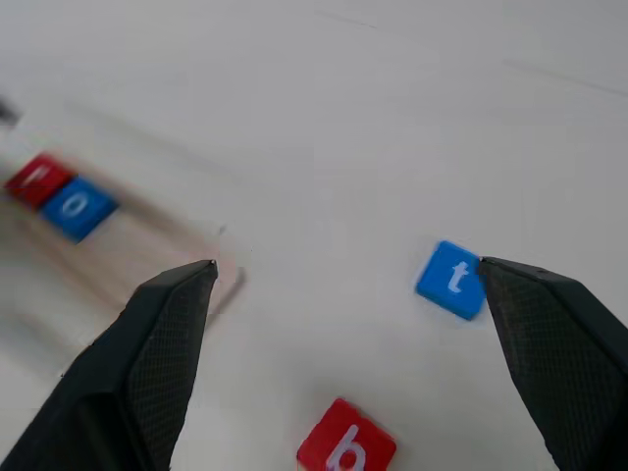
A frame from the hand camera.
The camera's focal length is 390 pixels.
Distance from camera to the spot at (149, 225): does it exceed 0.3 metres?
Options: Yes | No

No

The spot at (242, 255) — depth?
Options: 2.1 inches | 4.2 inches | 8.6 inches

8.6 inches

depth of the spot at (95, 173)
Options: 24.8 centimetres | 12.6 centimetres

24.8 centimetres

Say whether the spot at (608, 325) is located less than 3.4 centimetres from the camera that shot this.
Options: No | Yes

No

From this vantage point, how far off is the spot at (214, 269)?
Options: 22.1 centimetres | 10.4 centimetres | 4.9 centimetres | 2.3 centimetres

10.4 centimetres

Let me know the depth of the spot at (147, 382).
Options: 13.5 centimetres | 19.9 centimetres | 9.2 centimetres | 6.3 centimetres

6.3 centimetres

